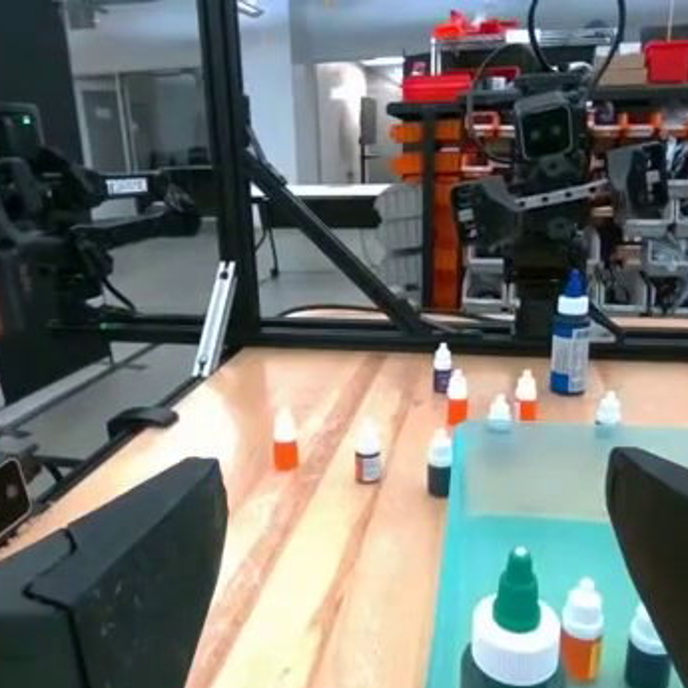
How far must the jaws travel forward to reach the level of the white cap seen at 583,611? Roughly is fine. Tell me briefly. Still 137 millimeters.
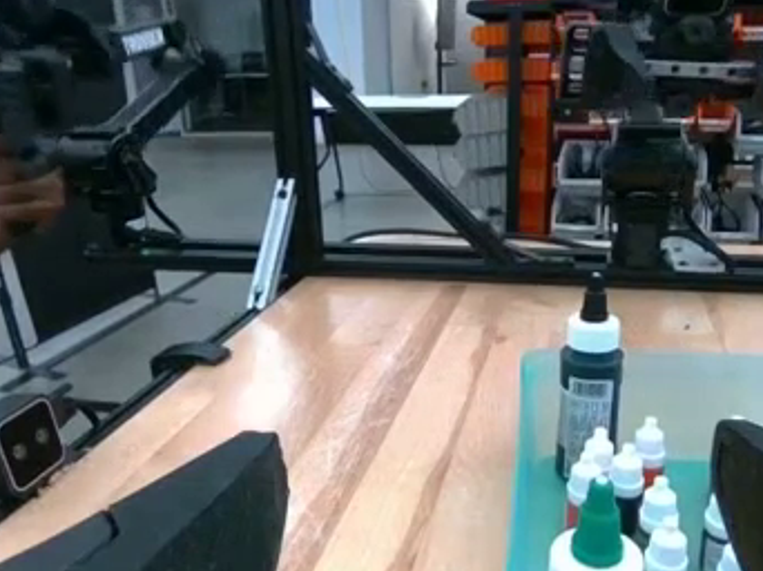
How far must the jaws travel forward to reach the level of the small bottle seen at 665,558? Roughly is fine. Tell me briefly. Still 148 millimeters.
